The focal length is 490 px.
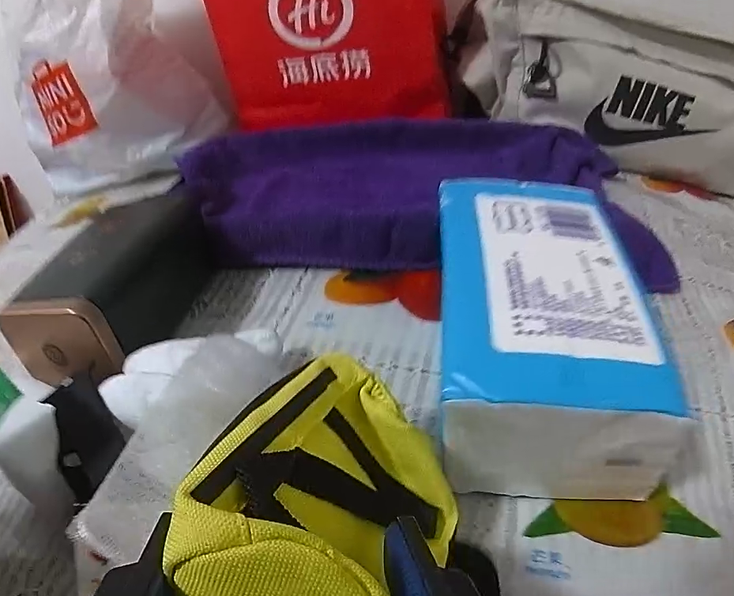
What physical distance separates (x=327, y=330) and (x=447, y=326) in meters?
0.105

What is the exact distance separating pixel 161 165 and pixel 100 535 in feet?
1.545

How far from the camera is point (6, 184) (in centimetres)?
73.5

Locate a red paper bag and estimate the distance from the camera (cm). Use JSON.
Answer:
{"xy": [325, 15], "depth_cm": 42.5}

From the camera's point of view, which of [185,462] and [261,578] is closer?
[261,578]

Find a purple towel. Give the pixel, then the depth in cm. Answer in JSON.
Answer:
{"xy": [380, 189], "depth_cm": 39.5}

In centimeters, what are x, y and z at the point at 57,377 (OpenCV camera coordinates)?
(-17.3, 3.8, 23.1)

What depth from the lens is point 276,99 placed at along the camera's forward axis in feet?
1.621

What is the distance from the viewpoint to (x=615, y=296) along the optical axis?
0.174m

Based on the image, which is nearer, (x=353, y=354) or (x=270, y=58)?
(x=353, y=354)

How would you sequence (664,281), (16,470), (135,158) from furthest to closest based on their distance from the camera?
(135,158) > (664,281) > (16,470)

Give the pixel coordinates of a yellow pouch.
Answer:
(310, 529)

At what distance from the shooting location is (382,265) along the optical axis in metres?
0.295

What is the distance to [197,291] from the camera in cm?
29.2

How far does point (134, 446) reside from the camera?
0.134m

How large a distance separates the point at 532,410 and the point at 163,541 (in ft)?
0.358

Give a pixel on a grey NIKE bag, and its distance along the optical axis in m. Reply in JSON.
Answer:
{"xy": [618, 95], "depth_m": 0.386}

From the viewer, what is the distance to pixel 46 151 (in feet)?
1.587

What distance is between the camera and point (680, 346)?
23.1 centimetres

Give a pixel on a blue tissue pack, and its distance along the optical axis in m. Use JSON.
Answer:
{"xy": [554, 307], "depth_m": 0.170}

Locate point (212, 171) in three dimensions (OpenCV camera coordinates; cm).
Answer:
(-13.8, -12.3, 43.0)

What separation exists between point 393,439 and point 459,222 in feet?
0.390
